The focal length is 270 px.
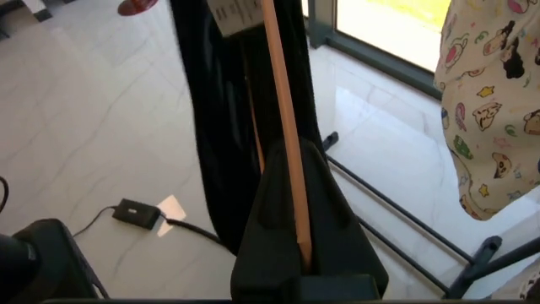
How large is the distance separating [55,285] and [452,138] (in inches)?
27.93

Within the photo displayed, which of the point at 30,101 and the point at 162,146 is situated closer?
the point at 162,146

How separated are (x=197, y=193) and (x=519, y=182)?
3.635 ft

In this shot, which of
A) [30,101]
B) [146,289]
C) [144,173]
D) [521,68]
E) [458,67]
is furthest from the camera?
[30,101]

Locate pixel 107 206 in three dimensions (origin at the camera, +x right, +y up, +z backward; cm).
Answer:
(-76.4, -26.2, -129.3)

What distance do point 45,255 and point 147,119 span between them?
129.3cm

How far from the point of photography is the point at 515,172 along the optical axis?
398mm

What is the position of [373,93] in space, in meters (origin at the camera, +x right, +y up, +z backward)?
(0.573, 0.317, -1.486)

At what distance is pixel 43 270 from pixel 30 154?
1660 millimetres

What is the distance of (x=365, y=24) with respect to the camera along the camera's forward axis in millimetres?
1526

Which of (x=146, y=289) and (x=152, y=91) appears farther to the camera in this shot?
(x=152, y=91)

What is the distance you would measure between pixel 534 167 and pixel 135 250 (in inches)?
50.03

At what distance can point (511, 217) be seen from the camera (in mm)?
1019

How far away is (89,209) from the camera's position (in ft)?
4.272

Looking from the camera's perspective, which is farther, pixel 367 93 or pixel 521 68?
pixel 367 93

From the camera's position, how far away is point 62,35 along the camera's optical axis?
2.411m

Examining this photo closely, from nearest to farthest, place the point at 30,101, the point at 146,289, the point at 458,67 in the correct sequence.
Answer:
the point at 458,67
the point at 146,289
the point at 30,101

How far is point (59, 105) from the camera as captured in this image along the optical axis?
71.86 inches

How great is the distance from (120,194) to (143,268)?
0.404 meters

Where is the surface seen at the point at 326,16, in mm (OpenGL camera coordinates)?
(347, 794, -1603)

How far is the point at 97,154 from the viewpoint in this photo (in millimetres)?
1499

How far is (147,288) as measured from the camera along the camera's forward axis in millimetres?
1052

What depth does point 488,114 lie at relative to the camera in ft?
1.362
